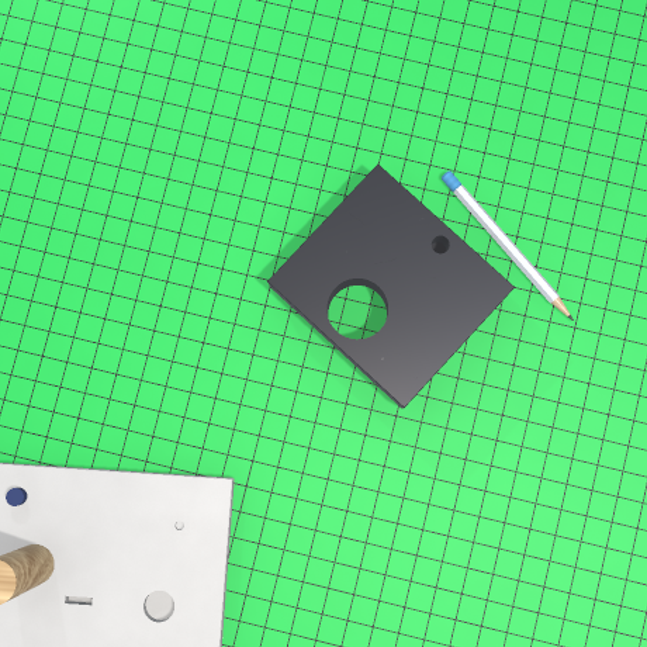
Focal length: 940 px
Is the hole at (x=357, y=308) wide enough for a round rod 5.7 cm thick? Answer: nope
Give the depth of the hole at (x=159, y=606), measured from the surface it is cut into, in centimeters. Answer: about 0.7 cm
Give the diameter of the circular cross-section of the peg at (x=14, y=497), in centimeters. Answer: about 1.1 cm
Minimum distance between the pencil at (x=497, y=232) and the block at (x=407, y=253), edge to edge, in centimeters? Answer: about 1.6 cm
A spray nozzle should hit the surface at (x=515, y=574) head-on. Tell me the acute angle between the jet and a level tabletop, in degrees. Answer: about 90°
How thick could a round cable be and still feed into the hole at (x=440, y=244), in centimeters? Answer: about 1.1 cm
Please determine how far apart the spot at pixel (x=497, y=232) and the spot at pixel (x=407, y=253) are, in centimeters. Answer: about 6.7 cm
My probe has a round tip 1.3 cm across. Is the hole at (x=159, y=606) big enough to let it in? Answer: yep
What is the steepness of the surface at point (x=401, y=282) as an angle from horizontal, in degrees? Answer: about 0°
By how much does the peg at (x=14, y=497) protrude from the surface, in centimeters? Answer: about 0.6 cm
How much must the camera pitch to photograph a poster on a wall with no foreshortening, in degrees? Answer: about 84°
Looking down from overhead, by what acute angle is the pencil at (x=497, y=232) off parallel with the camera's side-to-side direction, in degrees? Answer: about 50°
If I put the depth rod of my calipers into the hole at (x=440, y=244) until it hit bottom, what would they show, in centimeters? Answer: about 2.2 cm
